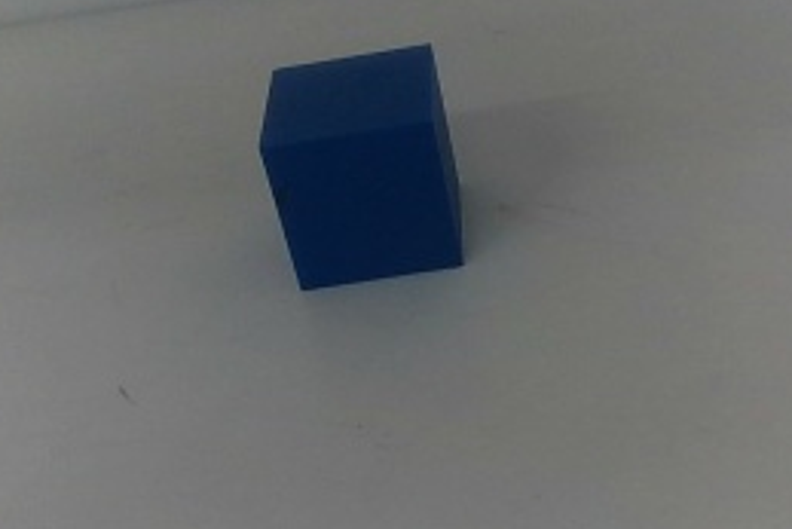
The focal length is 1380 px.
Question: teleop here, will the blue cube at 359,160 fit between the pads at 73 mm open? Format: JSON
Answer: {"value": true}

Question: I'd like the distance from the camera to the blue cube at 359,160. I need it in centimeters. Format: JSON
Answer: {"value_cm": 39.6}

